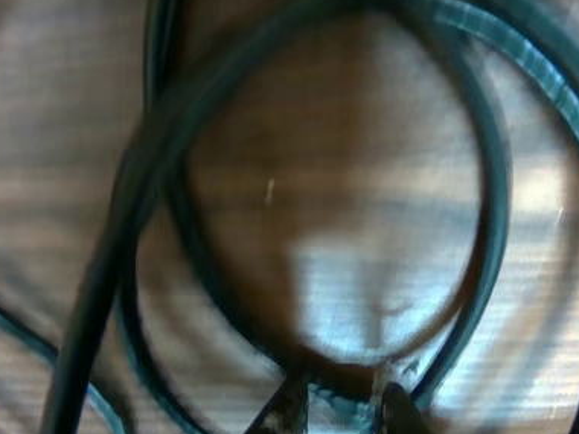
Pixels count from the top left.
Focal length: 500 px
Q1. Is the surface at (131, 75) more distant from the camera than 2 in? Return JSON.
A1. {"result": true}

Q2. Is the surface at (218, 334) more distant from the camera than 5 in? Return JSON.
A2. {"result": false}

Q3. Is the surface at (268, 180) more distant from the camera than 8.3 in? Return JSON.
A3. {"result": false}

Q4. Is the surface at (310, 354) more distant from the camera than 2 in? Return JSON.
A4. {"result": true}

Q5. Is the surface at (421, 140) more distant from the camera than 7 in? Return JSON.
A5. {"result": false}

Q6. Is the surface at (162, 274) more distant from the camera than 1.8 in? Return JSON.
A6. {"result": true}

